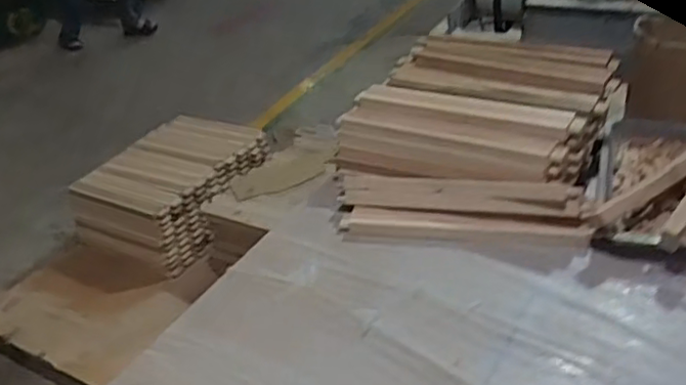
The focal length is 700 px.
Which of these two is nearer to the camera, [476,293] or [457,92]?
[476,293]

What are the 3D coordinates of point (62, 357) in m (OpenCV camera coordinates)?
(-0.817, 0.483, 2.056)

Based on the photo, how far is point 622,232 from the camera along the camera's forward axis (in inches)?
42.28

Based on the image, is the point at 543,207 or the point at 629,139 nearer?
the point at 543,207

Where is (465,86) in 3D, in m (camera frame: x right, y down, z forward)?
(0.225, -0.195, 1.295)

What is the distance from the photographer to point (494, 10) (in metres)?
2.083

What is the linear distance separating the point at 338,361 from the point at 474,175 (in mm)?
408

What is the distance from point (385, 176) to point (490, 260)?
10.58 inches

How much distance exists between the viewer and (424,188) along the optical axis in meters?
1.204

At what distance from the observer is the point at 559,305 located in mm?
1005

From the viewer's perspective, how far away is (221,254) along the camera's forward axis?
7.154 ft

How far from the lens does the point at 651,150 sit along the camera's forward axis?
1.278 m

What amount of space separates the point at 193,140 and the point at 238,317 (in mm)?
1513

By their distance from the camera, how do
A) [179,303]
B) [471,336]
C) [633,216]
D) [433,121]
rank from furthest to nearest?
[179,303]
[433,121]
[633,216]
[471,336]

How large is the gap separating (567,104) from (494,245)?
0.310 m

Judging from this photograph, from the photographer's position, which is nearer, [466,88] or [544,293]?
[544,293]

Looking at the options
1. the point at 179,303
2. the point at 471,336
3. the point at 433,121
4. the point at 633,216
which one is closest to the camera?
the point at 471,336

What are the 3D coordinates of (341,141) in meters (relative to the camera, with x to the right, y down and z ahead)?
(-0.003, -0.095, 1.317)

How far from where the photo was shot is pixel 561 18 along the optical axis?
186.7 centimetres

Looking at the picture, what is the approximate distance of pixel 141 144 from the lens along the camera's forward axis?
8.048ft

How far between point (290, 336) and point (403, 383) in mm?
189

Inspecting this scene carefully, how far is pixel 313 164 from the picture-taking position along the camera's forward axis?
2.242m

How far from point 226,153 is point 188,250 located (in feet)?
1.280
